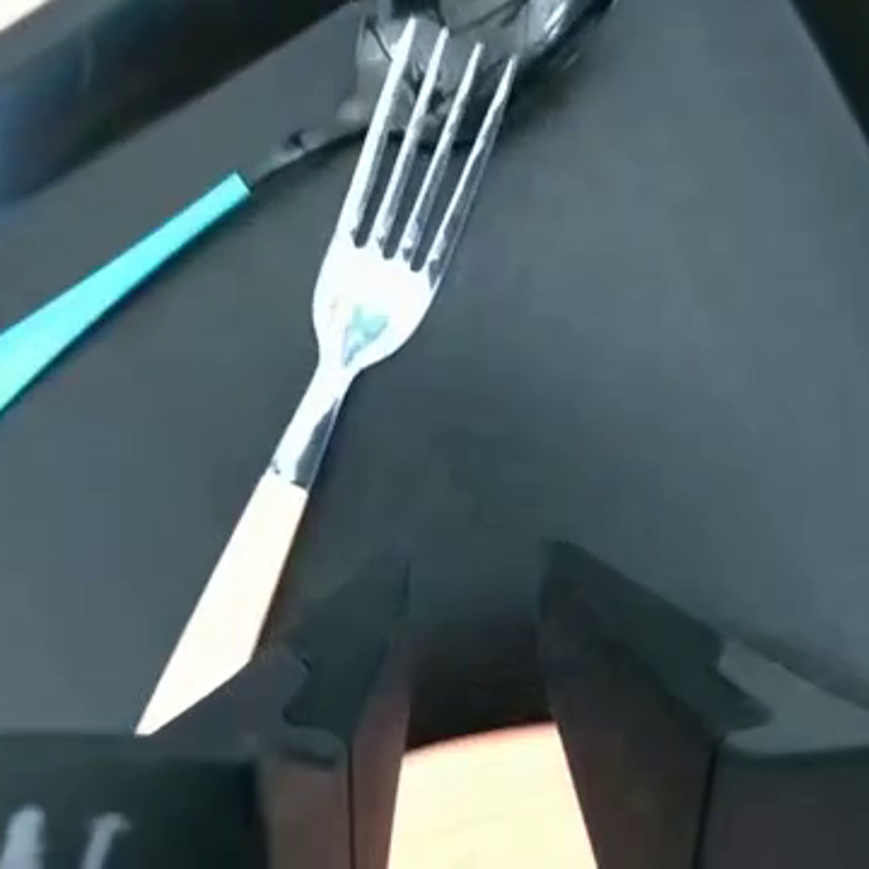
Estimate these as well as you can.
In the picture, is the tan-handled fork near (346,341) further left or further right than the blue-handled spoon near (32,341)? right
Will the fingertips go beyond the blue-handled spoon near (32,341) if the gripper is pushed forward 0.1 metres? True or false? true
